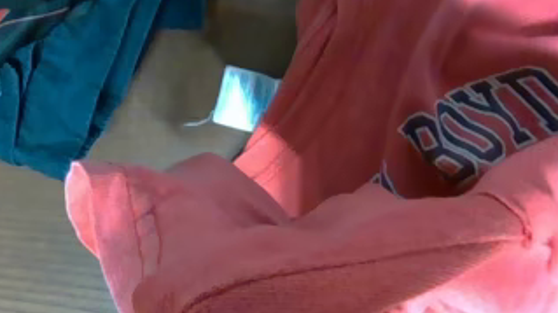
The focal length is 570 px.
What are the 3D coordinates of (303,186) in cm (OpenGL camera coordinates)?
(1.2, -1.6, -30.5)

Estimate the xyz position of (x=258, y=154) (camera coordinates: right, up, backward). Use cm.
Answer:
(-1.2, 0.1, -30.7)

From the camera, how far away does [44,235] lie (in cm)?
32.8

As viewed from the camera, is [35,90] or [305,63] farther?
[305,63]

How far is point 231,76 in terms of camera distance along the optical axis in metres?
0.317

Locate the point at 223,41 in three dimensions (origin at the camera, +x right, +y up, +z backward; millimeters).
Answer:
(-32, 64, -321)

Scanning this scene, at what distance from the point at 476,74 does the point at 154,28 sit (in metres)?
0.164

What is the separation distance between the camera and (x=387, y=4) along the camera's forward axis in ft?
0.994

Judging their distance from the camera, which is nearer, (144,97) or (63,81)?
(63,81)

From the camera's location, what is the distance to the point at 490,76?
29.5cm

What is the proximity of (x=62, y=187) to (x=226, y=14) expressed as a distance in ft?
0.458

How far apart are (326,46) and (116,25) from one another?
4.22 inches

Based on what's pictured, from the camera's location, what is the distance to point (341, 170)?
11.98 inches

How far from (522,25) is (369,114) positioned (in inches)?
3.28

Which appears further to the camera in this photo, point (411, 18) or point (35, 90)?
point (411, 18)

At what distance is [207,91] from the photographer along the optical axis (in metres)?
0.322

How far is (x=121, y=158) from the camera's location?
1.065 feet

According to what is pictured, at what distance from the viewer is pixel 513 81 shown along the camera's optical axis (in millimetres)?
290

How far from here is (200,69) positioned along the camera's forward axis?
321 mm

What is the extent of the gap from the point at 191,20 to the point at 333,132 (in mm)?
94
